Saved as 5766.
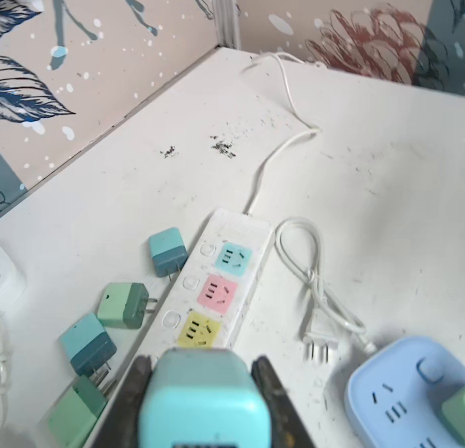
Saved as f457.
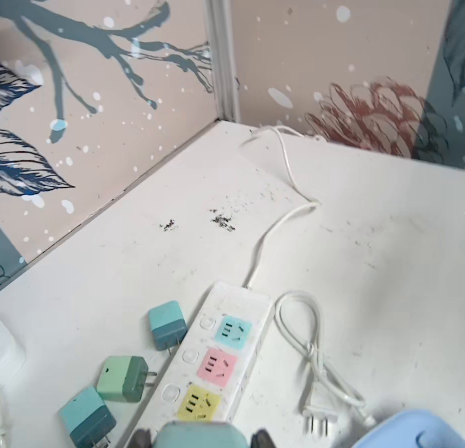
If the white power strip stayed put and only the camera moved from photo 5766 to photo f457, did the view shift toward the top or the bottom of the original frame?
the top
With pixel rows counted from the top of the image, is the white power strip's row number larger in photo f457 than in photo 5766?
yes
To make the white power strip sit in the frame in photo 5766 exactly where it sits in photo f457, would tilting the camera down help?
no
